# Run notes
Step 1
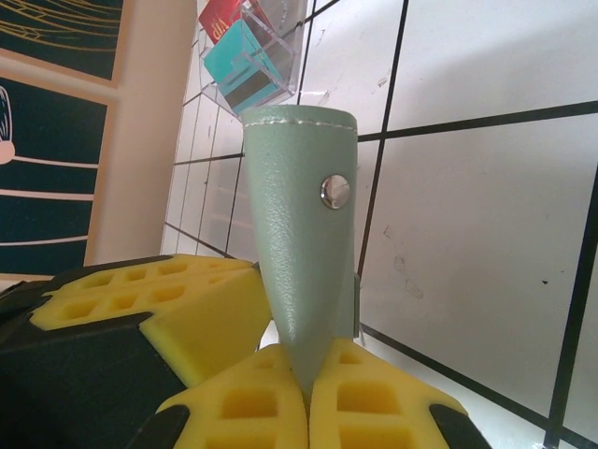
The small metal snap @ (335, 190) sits 2.7in from the camera.
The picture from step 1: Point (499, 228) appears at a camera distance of 5.3in.
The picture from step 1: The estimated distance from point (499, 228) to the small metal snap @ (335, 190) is 3.7in.
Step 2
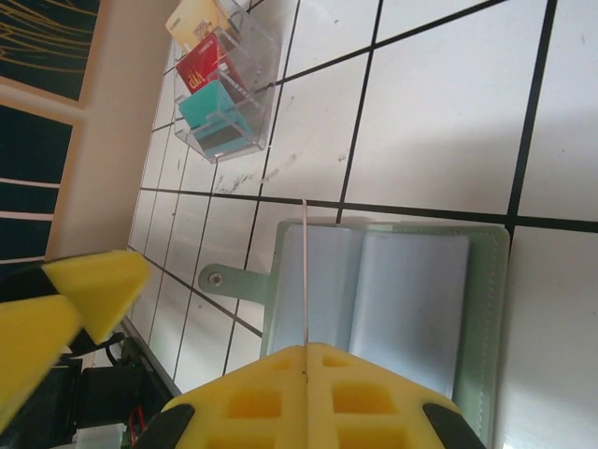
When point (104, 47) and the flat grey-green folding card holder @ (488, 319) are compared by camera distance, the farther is point (104, 47).
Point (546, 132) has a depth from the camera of 5.5in.
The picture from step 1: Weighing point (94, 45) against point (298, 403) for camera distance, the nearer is point (298, 403).
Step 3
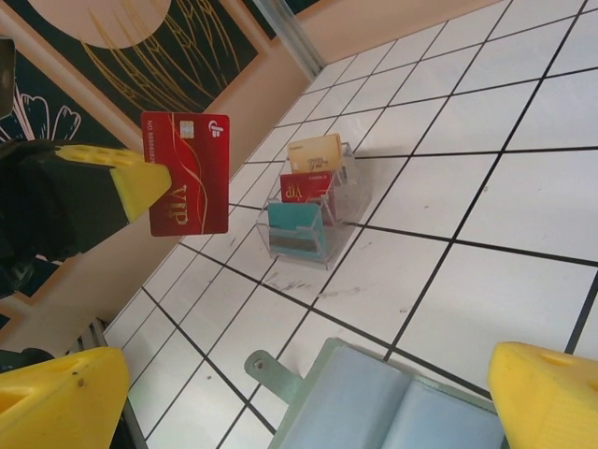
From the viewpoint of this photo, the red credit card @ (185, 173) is 9.5in away.
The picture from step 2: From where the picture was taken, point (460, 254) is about 5.9in away.
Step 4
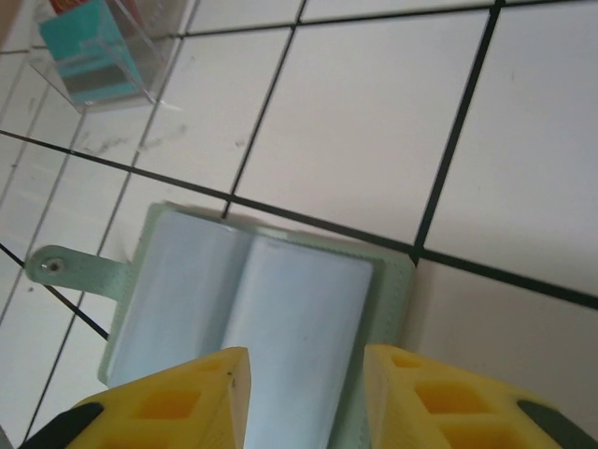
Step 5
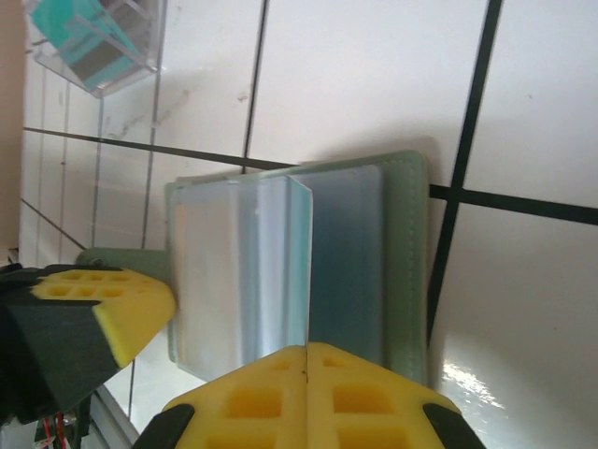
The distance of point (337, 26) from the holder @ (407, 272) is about 3.6in.
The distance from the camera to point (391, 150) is 4.8in.
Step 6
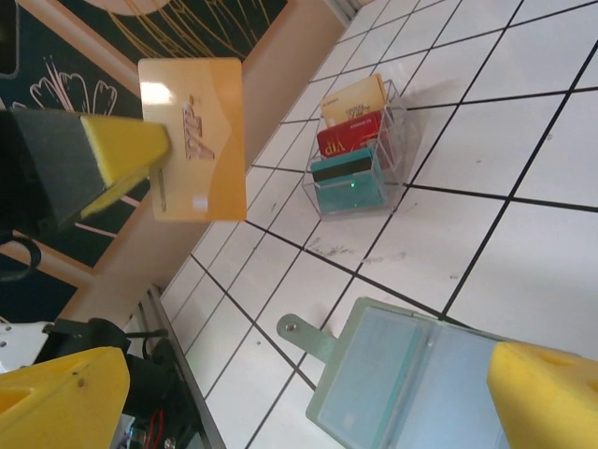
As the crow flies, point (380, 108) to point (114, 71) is 20.0in.
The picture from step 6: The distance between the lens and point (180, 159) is 7.8in.
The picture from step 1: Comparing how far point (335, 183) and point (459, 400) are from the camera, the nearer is point (335, 183).
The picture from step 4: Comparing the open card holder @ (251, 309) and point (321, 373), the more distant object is the open card holder @ (251, 309).
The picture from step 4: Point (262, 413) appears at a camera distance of 5.6in.
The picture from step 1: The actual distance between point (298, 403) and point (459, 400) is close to 4.1in.
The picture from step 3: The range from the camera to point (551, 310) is 8.6in.
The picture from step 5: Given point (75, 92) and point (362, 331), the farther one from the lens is point (75, 92).
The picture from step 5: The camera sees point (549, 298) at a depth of 3.6in.
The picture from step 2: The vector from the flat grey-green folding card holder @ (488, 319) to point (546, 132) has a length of 3.0in.
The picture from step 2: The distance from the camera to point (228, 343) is 12.0in.
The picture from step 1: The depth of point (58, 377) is 3.4in.
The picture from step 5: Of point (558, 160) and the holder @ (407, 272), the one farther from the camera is the holder @ (407, 272).
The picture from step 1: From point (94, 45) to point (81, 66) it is 1.7in.
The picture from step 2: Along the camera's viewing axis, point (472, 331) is 5.8in out.
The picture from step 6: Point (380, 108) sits 14.0in from the camera.
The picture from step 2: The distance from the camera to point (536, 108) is 5.7in.
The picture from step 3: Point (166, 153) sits 9.2in from the camera.
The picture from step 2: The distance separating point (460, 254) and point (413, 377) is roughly 2.2in.
